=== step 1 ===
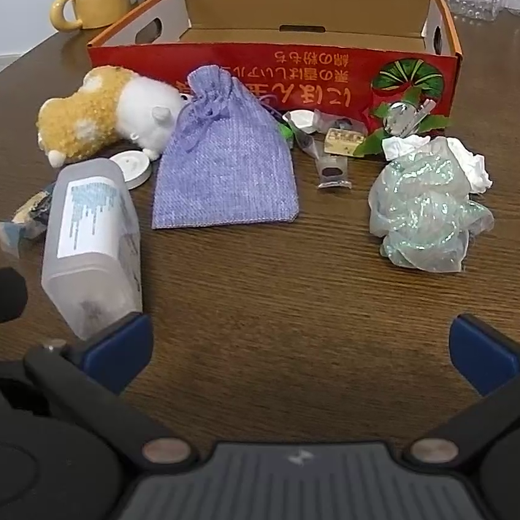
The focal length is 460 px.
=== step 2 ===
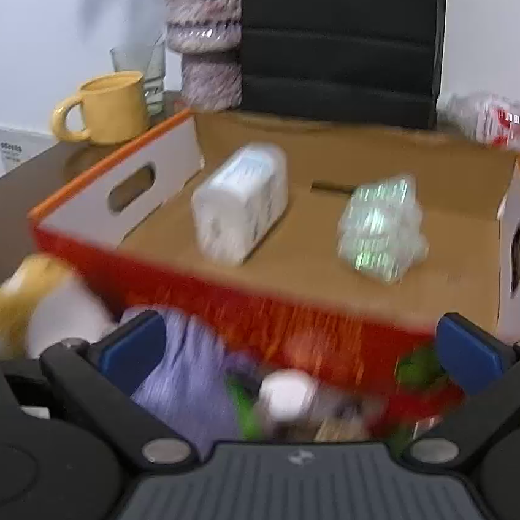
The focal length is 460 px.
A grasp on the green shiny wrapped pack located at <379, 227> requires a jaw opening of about 61 mm.
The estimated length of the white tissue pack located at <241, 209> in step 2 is 105 mm.
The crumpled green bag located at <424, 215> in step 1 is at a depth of 238 mm.
